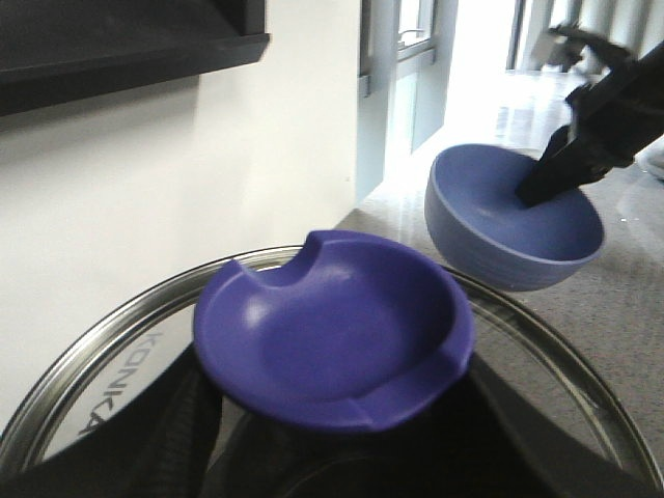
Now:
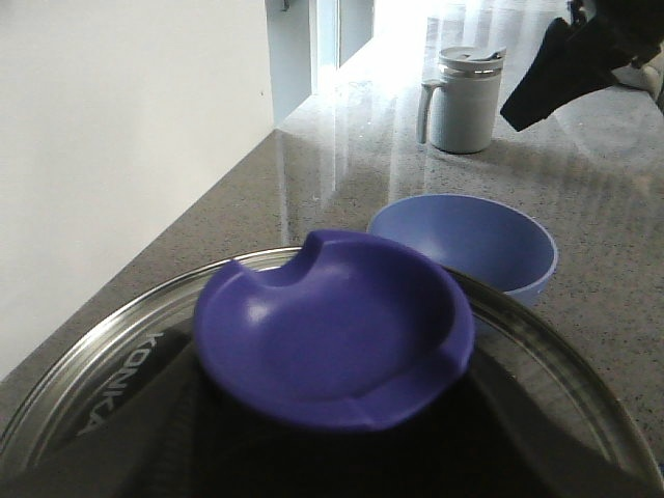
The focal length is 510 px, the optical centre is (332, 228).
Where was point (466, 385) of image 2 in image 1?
on the gripper
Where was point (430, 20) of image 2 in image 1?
[501, 108]
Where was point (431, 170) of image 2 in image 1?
hidden
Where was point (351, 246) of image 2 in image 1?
moved
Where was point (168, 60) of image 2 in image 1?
[282, 159]
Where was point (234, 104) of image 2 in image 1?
[325, 189]
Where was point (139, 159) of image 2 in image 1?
[254, 234]
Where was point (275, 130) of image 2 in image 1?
[355, 209]
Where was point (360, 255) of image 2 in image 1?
moved
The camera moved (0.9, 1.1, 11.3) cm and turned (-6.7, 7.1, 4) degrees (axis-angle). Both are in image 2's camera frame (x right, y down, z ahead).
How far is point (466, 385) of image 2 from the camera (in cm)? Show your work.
Same point in image 1: it moves with the camera, so can't triangulate
Depth ~ 10.7 cm
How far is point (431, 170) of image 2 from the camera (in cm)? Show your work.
Same point in image 1: hidden, so can't triangulate
Depth ~ 66.3 cm
